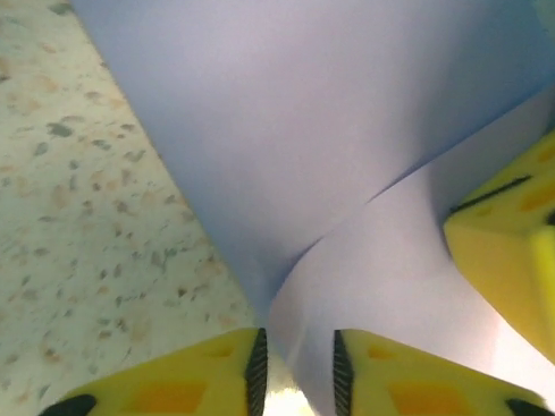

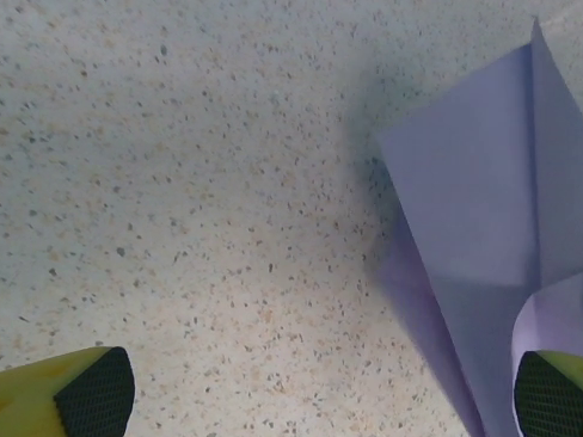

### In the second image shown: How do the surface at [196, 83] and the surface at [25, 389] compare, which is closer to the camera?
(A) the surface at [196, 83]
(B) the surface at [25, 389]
B

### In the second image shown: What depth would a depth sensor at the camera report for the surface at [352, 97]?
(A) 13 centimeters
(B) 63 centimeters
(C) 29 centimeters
C

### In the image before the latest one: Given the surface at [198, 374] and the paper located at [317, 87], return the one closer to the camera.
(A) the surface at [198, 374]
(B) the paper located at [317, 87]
A

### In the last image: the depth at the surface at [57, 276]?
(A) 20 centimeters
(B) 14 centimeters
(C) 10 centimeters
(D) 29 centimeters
A

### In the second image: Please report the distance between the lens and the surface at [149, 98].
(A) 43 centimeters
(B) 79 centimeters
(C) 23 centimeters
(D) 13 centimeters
C

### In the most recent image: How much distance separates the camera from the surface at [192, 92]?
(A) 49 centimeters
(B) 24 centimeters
B

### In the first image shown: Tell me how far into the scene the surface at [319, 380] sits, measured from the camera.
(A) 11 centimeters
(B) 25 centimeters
A

